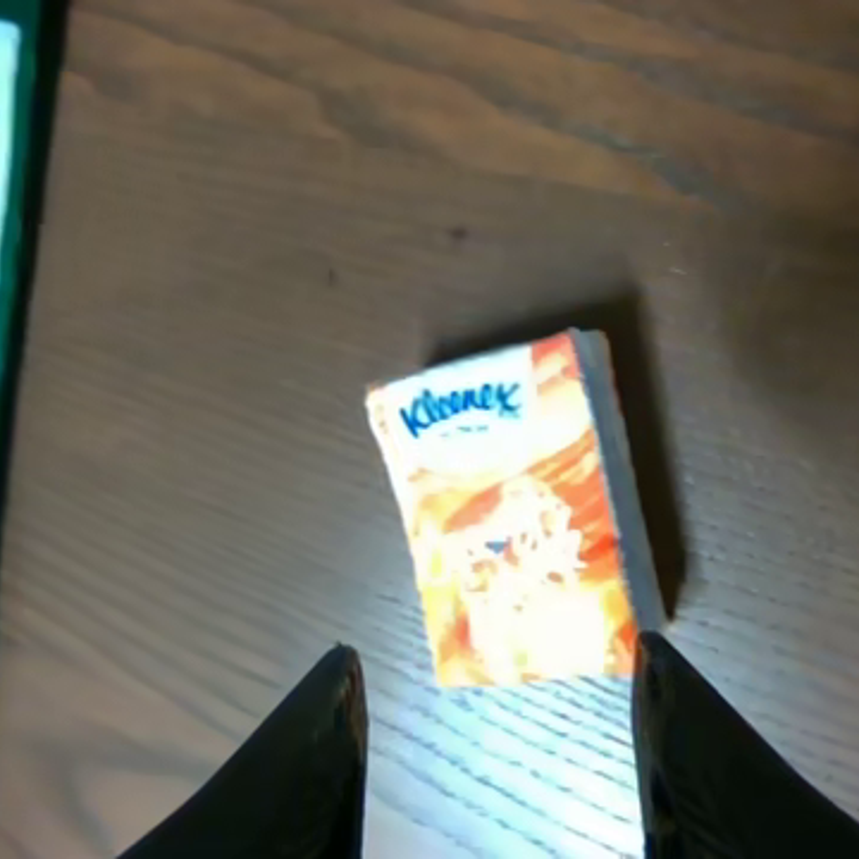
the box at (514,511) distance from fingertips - 72 millimetres
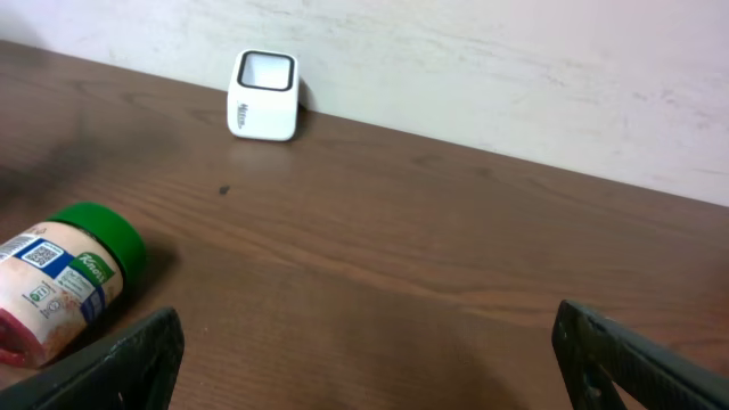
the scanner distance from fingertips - 428 millimetres
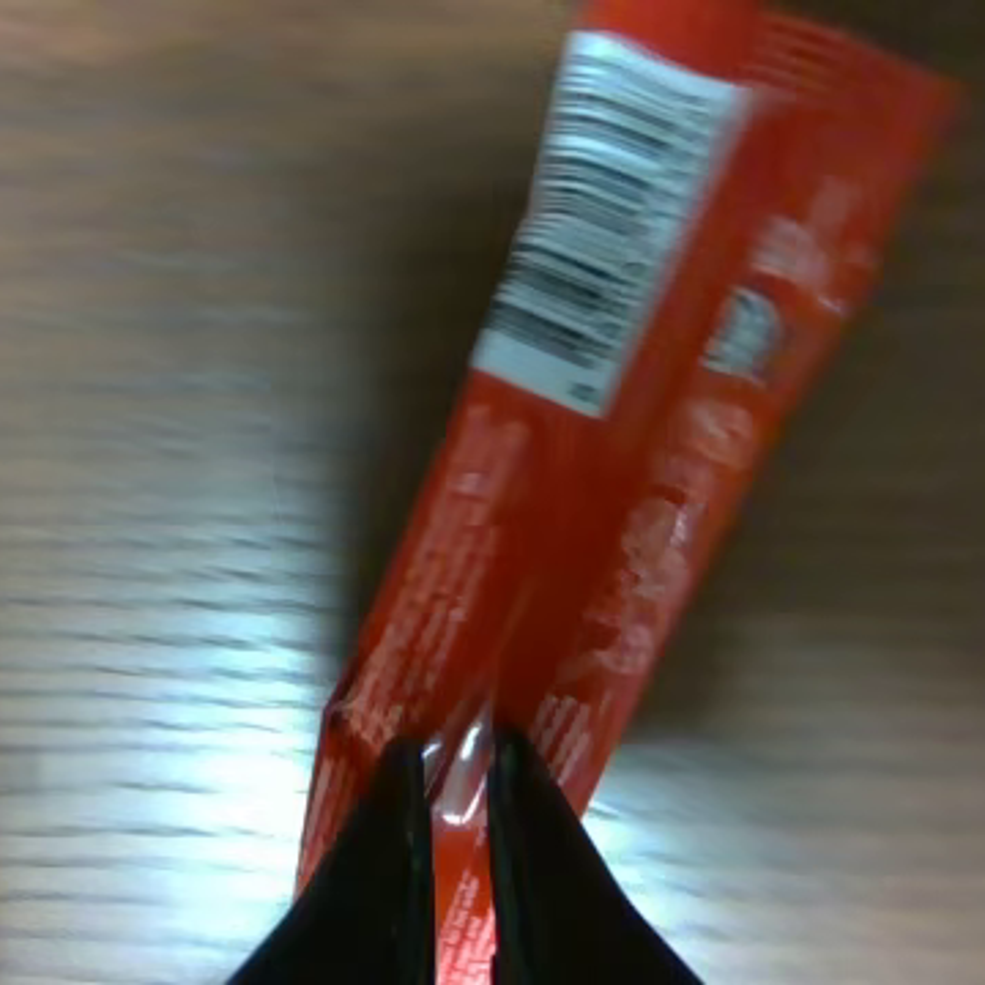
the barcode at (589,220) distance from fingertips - 62 millimetres
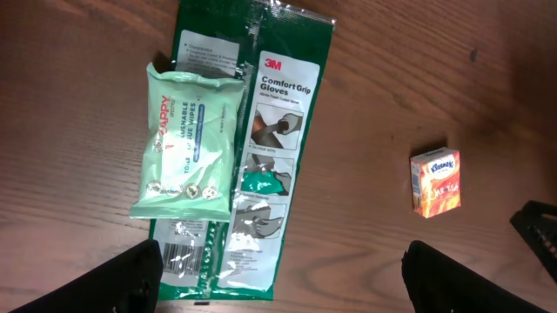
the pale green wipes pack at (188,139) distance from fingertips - 161 millimetres
